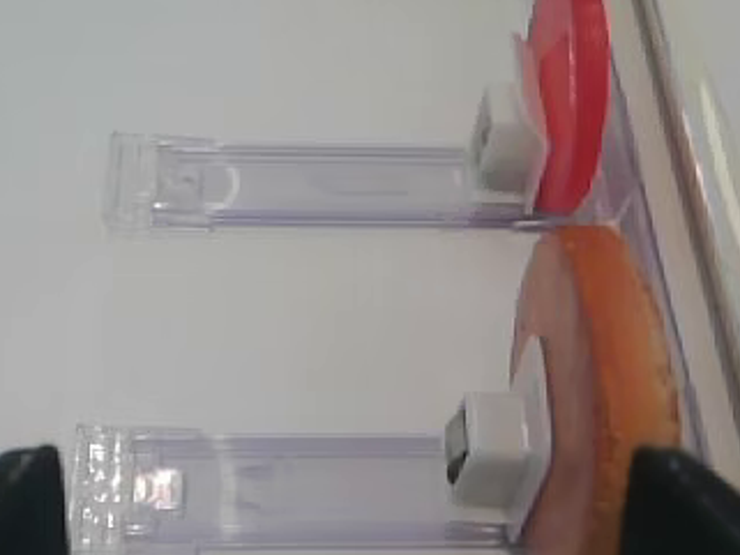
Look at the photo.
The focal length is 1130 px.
how far is it the surface at column 635, row 279 to the surface at column 489, row 473
(Unit: centimeters)

They're about 6.5 centimeters apart.

how far is it the surface at column 349, row 21 to the surface at column 635, row 330
(Unit: centimeters)

They're about 23.2 centimeters apart.

how far is it the surface at column 556, row 272 to the surface at column 194, row 312
(Unit: centimeters)

They're about 13.5 centimeters apart.

Give the depth of the surface at column 556, row 272 relative to the camera. (Unit: centimeters)

About 28.6 centimeters.

